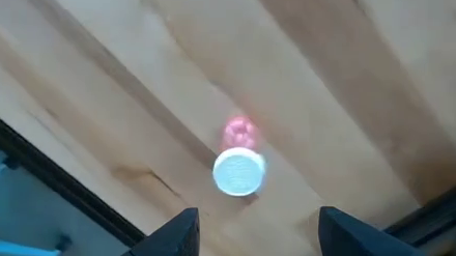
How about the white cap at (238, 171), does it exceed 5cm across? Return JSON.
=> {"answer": false}
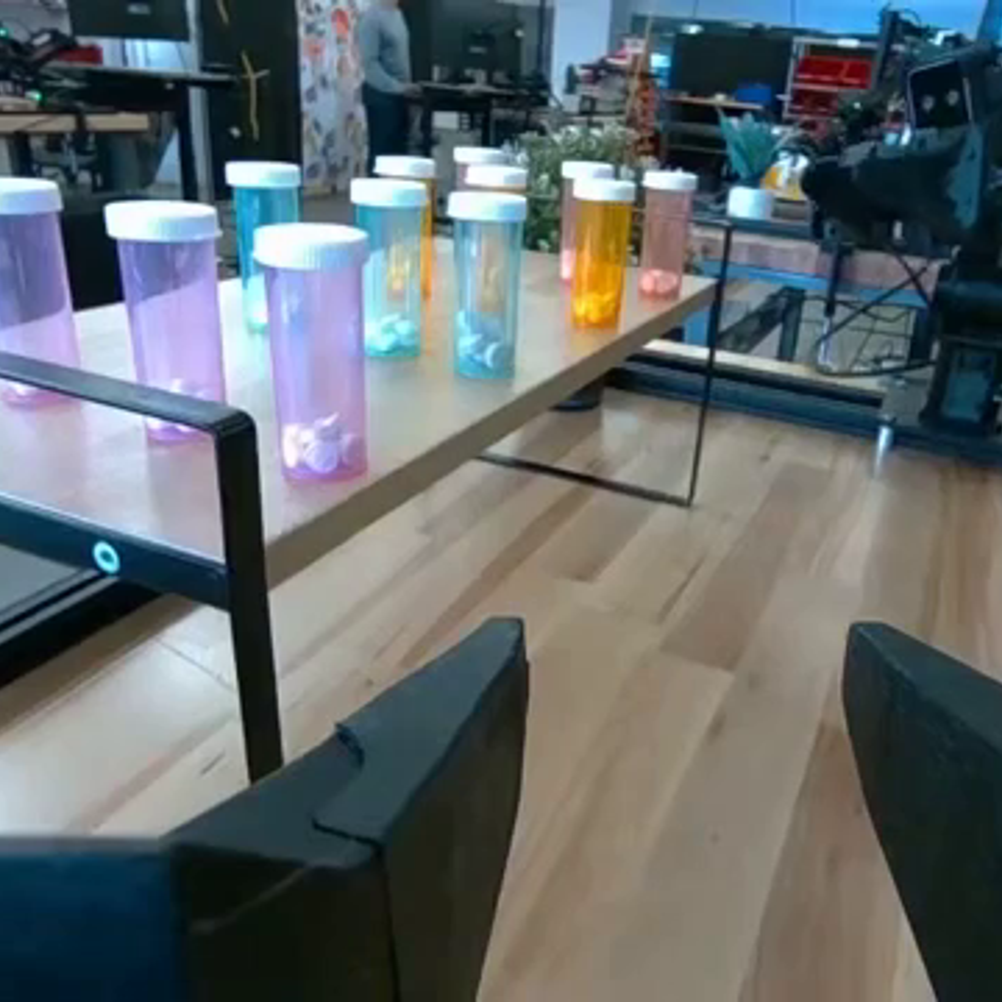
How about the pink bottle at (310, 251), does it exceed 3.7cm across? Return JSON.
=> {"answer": false}
